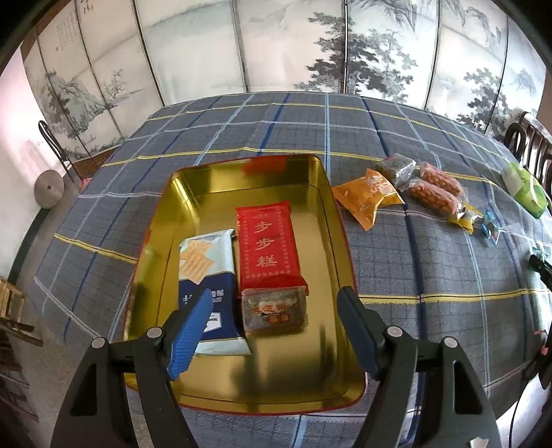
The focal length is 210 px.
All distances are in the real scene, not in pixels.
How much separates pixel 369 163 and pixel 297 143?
4.74 inches

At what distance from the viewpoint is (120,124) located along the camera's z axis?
1036 millimetres

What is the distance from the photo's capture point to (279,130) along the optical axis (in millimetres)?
359

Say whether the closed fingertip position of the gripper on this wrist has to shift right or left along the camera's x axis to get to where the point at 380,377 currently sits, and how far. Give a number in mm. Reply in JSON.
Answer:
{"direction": "right", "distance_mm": 37}

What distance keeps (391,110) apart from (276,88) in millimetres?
696

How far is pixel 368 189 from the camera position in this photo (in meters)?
0.220

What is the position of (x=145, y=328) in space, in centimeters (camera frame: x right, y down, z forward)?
(-11.6, 8.4, 15.0)

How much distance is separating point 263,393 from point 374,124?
0.476 metres

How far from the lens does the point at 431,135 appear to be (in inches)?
13.80

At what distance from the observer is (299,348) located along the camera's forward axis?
0.514ft

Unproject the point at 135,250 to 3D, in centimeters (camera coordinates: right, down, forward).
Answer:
(-17.8, 2.1, 22.9)

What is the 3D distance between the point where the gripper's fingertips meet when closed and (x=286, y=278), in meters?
0.053

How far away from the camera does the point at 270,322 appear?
15.1 centimetres

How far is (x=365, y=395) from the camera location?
125mm

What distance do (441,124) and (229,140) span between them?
1.847 ft

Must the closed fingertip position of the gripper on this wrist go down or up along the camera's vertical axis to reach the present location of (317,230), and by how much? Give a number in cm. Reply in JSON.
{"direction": "up", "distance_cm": 3.9}

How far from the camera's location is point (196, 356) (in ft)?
0.509

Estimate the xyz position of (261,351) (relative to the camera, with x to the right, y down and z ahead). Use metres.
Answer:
(-0.012, 0.098, 0.157)

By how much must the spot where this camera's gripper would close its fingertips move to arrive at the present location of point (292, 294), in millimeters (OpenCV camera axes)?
(14, 12, 29)

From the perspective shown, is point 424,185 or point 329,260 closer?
point 329,260

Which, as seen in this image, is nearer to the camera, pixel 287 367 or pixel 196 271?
pixel 287 367

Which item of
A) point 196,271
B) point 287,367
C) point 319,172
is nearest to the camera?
point 287,367

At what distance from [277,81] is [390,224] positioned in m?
0.989

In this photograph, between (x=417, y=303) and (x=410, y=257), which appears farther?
(x=410, y=257)

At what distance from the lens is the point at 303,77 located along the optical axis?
2.660ft

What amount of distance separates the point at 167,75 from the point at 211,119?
2.676ft

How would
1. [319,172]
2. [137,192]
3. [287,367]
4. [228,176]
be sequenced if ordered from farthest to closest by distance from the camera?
[137,192], [228,176], [319,172], [287,367]
